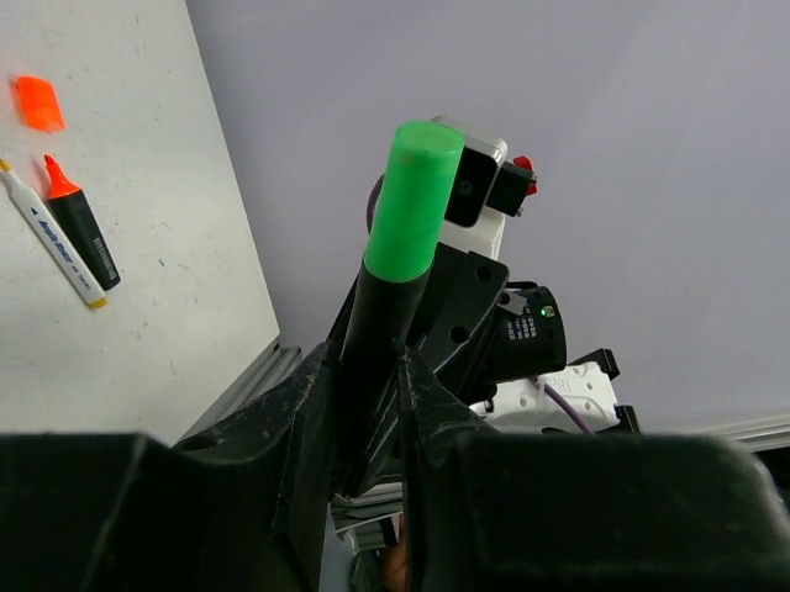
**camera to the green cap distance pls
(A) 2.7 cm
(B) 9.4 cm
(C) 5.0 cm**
(B) 9.4 cm

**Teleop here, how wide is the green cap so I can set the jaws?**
1.4 cm

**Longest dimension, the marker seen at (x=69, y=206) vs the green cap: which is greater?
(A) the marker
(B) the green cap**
(A) the marker

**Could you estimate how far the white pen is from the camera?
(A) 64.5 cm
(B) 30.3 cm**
(B) 30.3 cm

